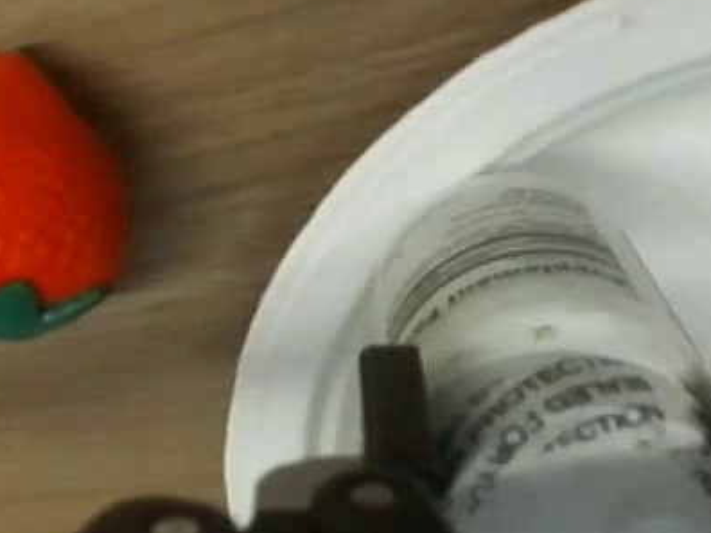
* **camera depth of the white bottle at [525, 273]:** 184 mm
* **more remote of point [22, 148] and point [544, 444]:** point [22, 148]
* **camera range to point [552, 131]:** 223 mm
* **nearest pick (point [564, 349], point [273, 358]):** point [564, 349]
* **the strawberry plush toy at [4, 191] z distance from camera:** 212 mm
* **point [431, 110] camera depth:** 220 mm
* **depth to point [131, 26]:** 237 mm
